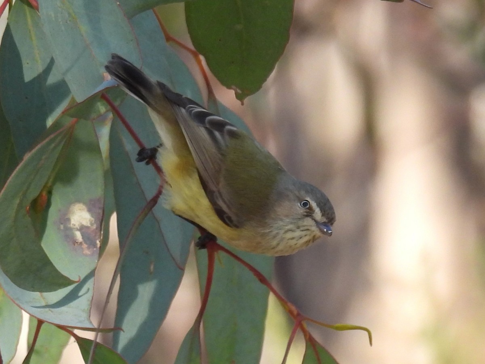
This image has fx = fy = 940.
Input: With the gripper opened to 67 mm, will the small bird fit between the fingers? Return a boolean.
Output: true
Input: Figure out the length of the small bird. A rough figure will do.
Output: Best guess, 80 mm.
